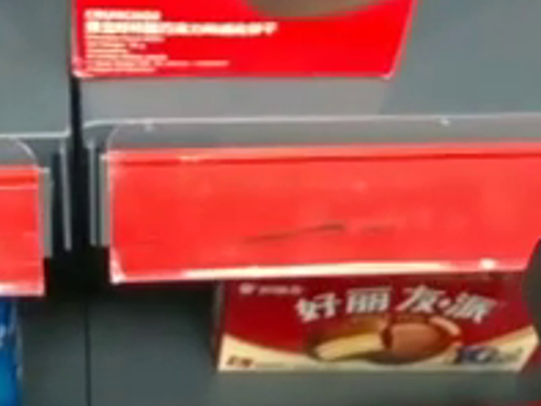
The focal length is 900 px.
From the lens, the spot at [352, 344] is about 68 cm away.
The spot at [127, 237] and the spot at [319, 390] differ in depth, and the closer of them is the spot at [127, 237].
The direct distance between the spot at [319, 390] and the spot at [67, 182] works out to 47 cm.
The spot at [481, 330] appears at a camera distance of 69 cm.
